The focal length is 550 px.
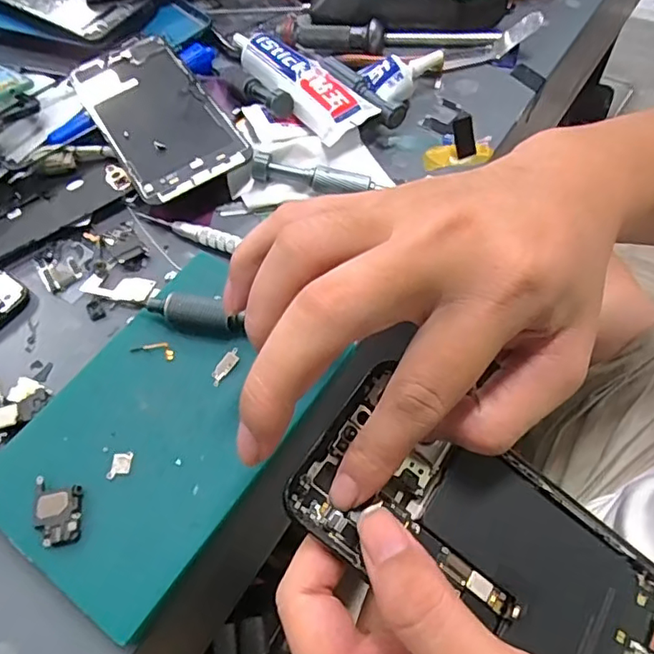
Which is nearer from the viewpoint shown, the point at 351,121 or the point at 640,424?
the point at 351,121

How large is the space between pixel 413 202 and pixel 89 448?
185 millimetres

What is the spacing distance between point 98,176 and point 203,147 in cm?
7.5

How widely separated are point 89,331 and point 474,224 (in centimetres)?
22.8

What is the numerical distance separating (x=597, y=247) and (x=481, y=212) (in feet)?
0.170

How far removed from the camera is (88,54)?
415 millimetres

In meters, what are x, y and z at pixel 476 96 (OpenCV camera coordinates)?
(0.106, -0.164, 0.393)

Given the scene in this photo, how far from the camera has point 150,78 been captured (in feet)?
1.278

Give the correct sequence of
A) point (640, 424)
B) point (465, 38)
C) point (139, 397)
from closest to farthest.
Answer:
point (139, 397), point (465, 38), point (640, 424)

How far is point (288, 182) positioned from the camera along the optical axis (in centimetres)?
34.7

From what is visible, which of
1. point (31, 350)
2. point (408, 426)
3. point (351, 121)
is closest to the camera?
point (408, 426)

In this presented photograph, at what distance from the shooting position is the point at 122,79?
387 millimetres

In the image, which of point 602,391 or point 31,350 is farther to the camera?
point 602,391

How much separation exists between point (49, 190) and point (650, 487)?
1.543ft

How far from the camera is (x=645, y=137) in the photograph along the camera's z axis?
26.3 cm

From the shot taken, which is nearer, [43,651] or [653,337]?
[43,651]

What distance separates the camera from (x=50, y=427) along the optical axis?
266 millimetres

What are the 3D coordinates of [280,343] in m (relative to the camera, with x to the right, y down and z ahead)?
(-0.014, 0.005, 0.160)

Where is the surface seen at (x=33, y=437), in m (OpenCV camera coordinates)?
(-0.140, 0.053, 0.264)

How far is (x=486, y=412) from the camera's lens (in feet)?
0.652

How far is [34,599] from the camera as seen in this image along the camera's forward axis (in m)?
0.244

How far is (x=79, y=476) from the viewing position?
25.1 centimetres

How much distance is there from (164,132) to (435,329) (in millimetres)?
261
